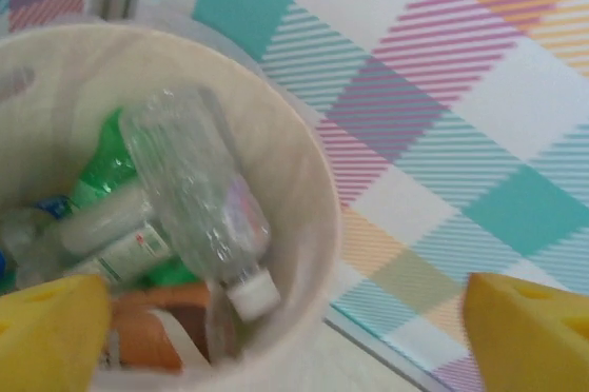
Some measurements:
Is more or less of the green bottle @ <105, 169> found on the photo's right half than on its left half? less
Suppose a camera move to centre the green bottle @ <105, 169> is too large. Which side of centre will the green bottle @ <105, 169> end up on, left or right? right
